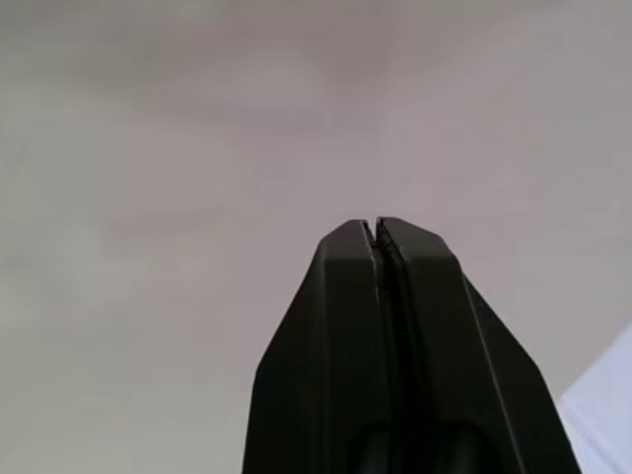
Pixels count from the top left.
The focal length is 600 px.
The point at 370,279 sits 75 millimeters from the camera.
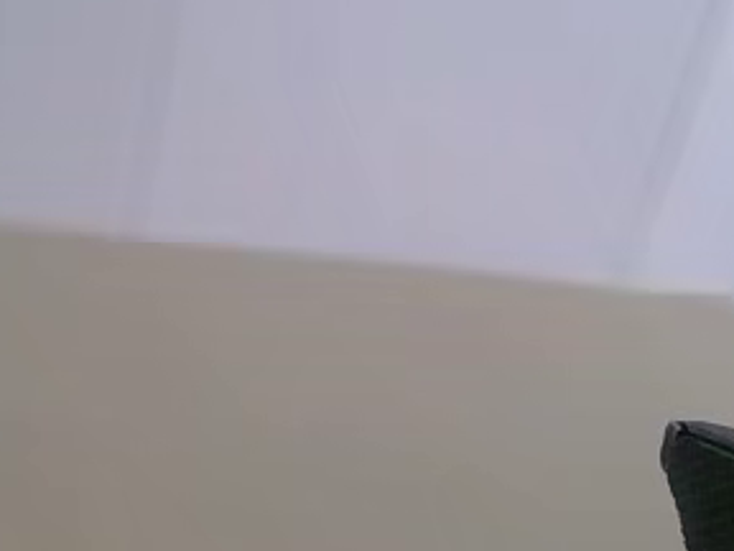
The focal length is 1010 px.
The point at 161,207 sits 636 millimeters from the camera.
